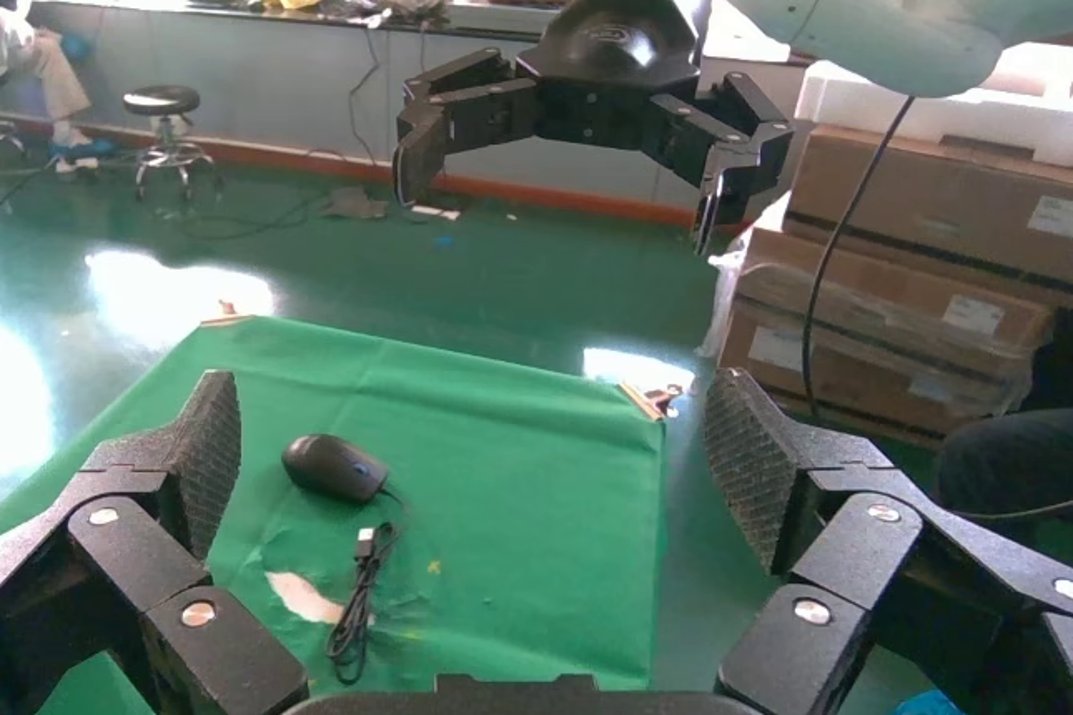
Does the black mouse come in wider than 10 centimeters?
no

With the green cloth near x=518, y=448 as the reference, is the brown cardboard box near x=998, y=220 to its left or right in the image?
right

the spot where the brown cardboard box near x=998, y=220 is: what camera-relative move (left/right, up/down, forward/back) gets the black mouse near x=331, y=468 there?
133.7 centimeters right, then 39.5 centimeters up, then 92.1 centimeters forward

